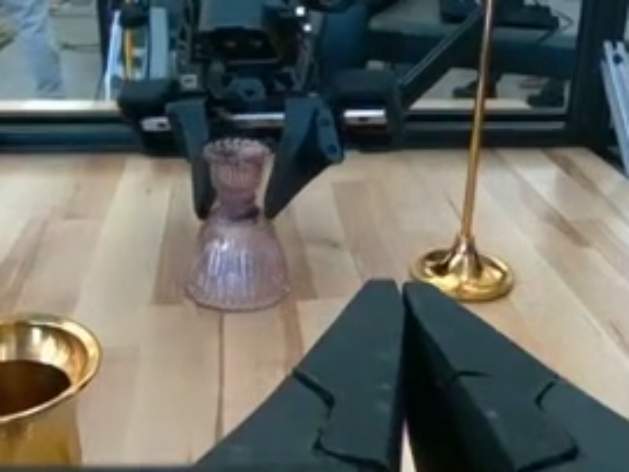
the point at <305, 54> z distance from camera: 0.486m
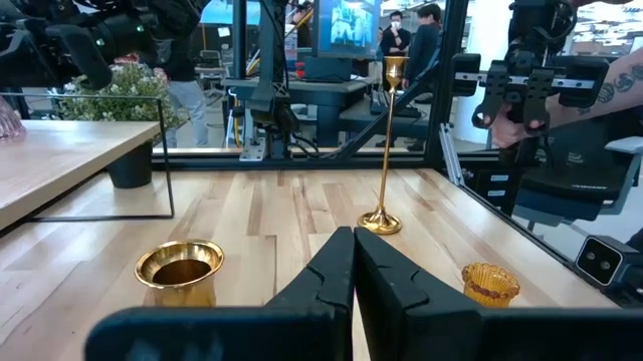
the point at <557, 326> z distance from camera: 0.035m
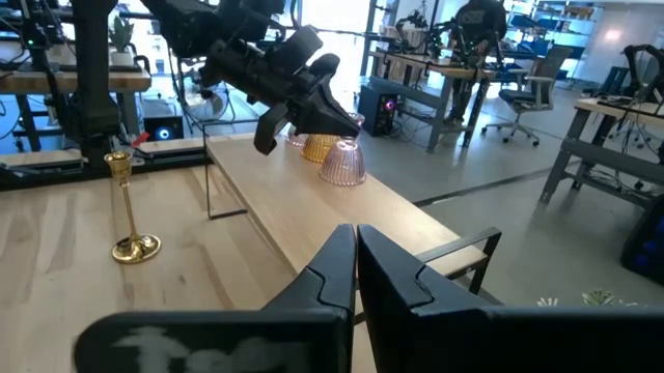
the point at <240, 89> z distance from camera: 0.424m
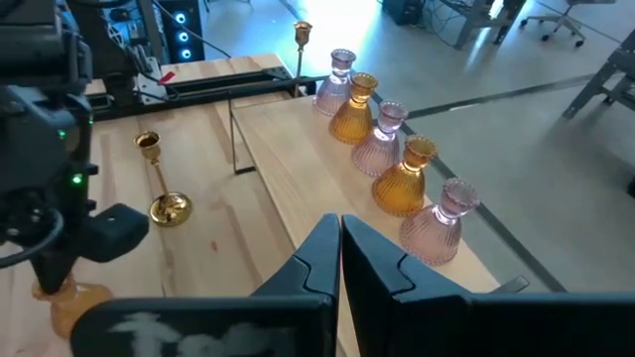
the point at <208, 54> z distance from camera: 2.519m
